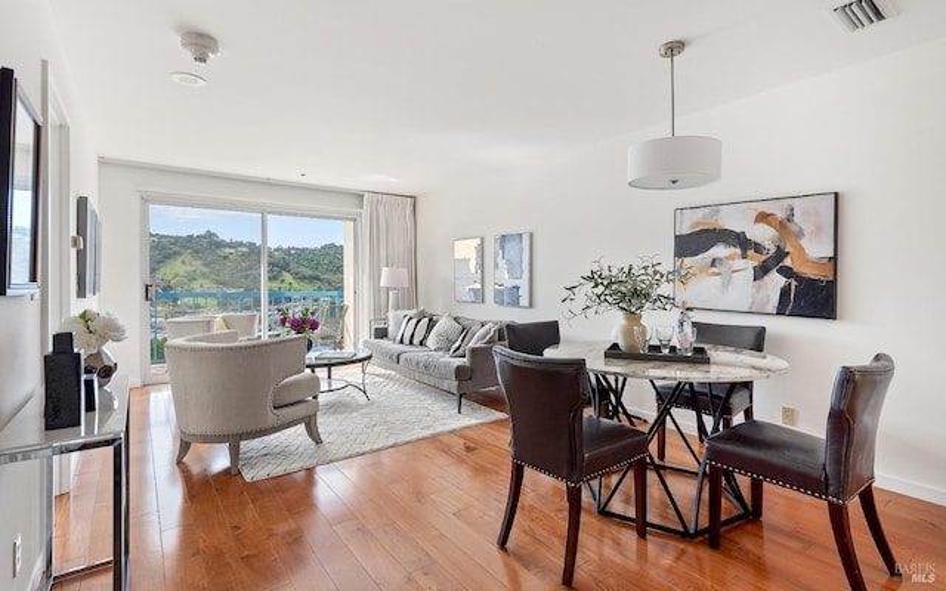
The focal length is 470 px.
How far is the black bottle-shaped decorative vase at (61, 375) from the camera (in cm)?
145.7
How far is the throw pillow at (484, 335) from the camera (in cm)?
467.2
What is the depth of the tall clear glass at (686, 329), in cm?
247.9
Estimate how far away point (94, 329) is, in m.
1.899
